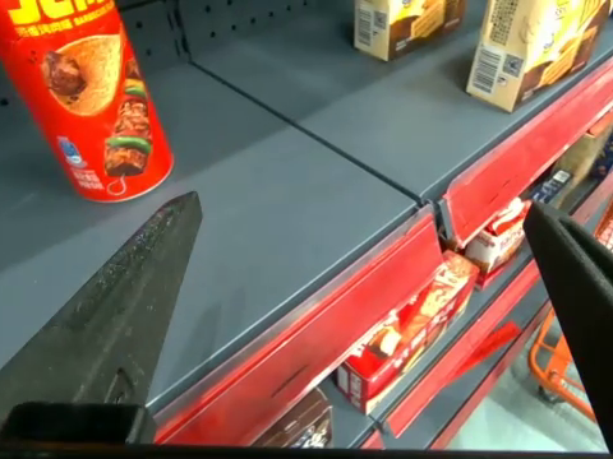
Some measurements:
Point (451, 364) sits 62.9 cm from the camera.
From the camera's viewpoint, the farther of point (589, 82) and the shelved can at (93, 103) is point (589, 82).
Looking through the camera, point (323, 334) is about 22.3 cm away.
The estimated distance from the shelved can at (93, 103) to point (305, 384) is 18.9 cm.
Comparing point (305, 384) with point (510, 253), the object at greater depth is point (510, 253).
